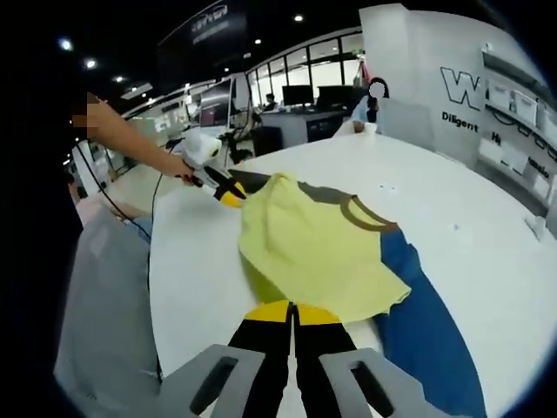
[request] Is the yellow T-shirt at (305,243) less than 10 centimetres out from the lens?
[reply] no
[request] Is the grey sleeve at (251,181) less than 31 centimetres out from the lens?
[reply] no
[request] Is point (358,191) less than 20 centimetres out from the lens?
[reply] no
[request] Is point (238,161) less than 50 centimetres out from the lens?
[reply] no
[request] Is point (233,219) less than 26 centimetres out from the lens?
[reply] no
[request] Is point (198,239) less than 70 centimetres out from the lens?
[reply] yes
